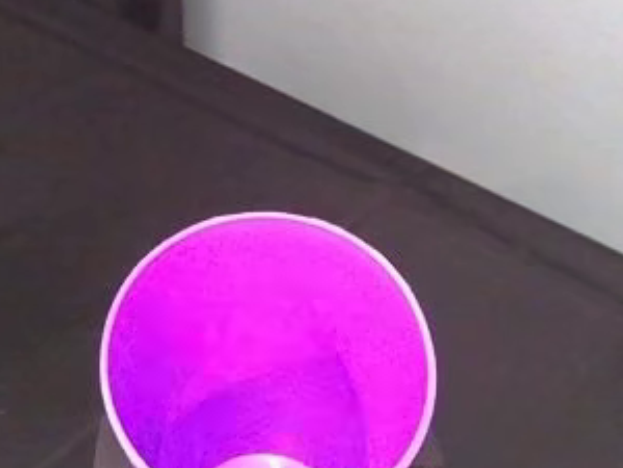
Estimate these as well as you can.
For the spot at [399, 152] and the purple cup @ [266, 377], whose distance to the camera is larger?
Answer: spot at [399, 152]
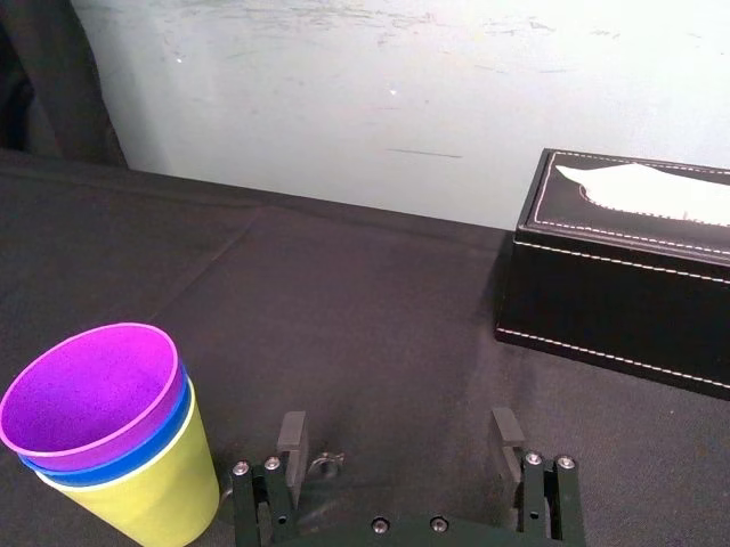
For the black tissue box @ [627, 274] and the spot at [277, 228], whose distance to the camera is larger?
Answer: spot at [277, 228]
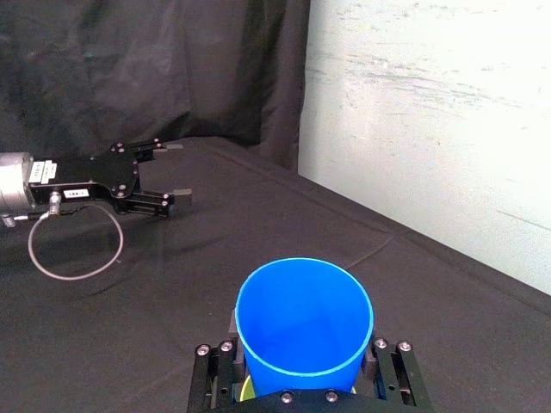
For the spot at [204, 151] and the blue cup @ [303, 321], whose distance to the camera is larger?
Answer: spot at [204, 151]
